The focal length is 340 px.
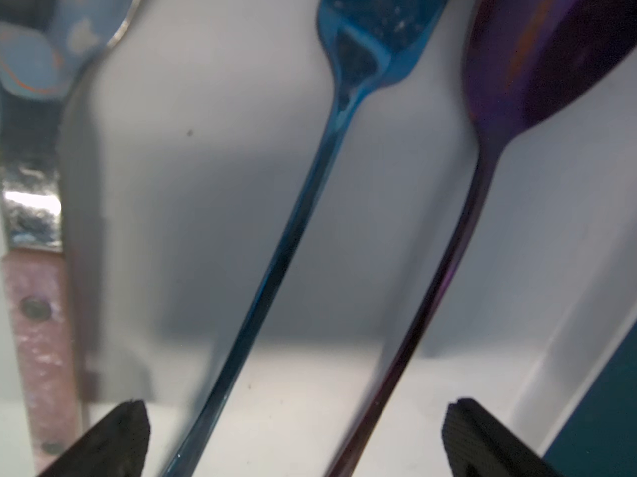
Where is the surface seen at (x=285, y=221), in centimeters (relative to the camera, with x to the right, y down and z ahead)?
(-0.9, -0.4, 8.8)

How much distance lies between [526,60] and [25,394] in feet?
0.478

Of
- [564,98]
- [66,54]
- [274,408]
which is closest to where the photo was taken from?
[66,54]

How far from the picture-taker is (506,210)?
3.98 inches

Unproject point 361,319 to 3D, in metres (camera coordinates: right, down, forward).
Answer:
(0.013, 0.023, 0.105)

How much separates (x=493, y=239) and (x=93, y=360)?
0.396 feet

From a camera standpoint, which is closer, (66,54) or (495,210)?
(66,54)

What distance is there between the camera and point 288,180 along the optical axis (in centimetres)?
8.4

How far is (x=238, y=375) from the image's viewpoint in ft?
0.337

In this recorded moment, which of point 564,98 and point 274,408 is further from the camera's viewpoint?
point 274,408

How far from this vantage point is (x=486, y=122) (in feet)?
0.278

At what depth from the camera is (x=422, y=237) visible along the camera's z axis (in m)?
0.099

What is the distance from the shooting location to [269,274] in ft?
0.300

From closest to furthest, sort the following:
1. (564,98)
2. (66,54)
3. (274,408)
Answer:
1. (66,54)
2. (564,98)
3. (274,408)

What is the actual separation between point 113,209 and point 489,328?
119 mm

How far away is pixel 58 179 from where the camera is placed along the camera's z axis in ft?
0.227

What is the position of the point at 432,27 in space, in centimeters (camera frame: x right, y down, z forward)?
(2.4, -4.2, 7.5)

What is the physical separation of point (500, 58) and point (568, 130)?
3.4 cm

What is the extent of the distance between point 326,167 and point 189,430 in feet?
0.297

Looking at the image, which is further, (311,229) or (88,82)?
(311,229)

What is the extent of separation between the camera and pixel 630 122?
9.8 cm

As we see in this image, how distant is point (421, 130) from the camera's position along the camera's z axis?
0.087 m
